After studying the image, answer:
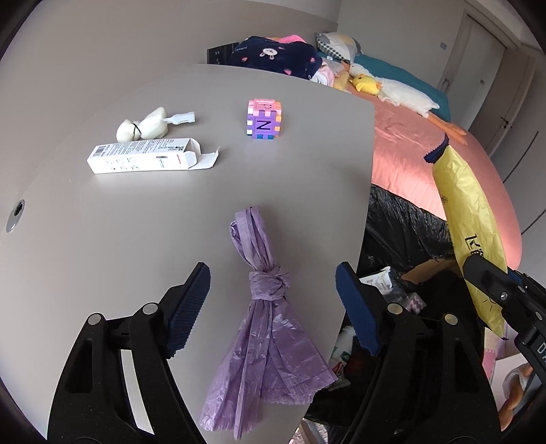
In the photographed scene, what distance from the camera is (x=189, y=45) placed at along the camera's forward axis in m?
0.39

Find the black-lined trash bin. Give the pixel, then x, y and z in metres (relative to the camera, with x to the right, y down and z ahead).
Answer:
(403, 225), at (0.250, 0.016, 0.354)

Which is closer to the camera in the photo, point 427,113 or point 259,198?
point 259,198

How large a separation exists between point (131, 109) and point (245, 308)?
0.39 metres

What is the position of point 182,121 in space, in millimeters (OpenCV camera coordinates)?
(-117, -123, 231)

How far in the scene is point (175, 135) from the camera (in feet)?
0.79

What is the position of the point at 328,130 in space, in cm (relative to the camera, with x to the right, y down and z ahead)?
(7.8, -12.5, 28.0)

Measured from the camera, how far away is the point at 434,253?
0.36 m

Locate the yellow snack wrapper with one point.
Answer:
[468,222]

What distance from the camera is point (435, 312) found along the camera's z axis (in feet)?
1.12

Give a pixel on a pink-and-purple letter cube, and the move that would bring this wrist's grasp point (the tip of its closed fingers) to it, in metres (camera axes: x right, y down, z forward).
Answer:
[263,120], offset (-0.012, -0.148, 0.096)

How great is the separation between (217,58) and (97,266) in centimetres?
66.1

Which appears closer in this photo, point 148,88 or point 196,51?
point 148,88

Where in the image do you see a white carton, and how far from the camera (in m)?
(140, 159), 0.183 m

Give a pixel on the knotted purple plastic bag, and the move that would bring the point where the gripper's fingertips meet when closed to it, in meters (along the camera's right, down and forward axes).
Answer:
[264,314], offset (-0.006, 0.025, -0.009)

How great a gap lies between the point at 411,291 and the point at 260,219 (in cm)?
50.0

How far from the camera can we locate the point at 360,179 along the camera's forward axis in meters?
0.23

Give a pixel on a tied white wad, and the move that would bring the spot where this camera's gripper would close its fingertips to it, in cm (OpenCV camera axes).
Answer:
[142, 129], offset (-16.9, -14.8, 8.4)

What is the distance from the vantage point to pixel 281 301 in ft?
0.43

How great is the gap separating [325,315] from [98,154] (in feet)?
0.94

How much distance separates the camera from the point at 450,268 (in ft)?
1.15

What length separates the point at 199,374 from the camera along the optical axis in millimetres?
105

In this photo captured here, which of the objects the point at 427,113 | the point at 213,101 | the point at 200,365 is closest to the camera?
the point at 200,365
